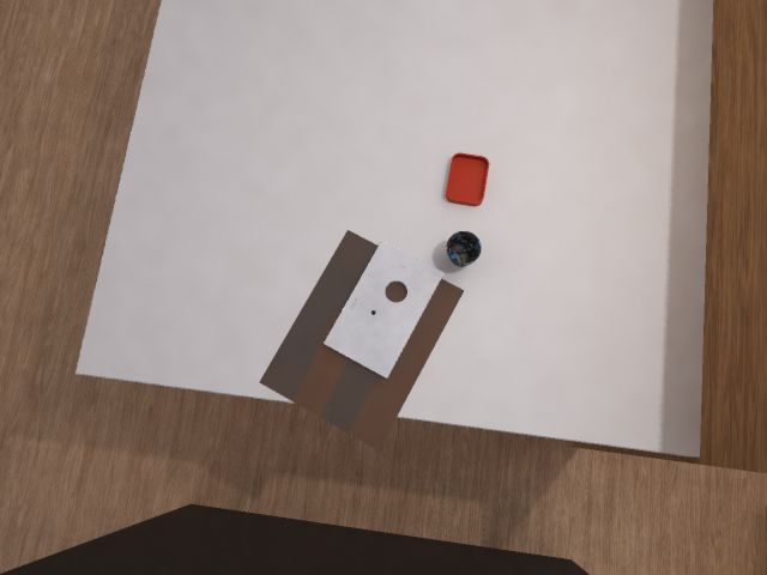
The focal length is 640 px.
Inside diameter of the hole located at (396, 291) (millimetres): 40
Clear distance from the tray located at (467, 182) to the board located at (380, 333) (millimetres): 126
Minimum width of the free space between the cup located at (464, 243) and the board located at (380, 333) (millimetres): 23
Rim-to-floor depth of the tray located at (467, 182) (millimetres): 13
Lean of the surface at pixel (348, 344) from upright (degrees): 90
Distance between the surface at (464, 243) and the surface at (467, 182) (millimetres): 120
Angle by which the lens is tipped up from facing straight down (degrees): 12
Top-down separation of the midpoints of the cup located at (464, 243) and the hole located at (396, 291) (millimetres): 137
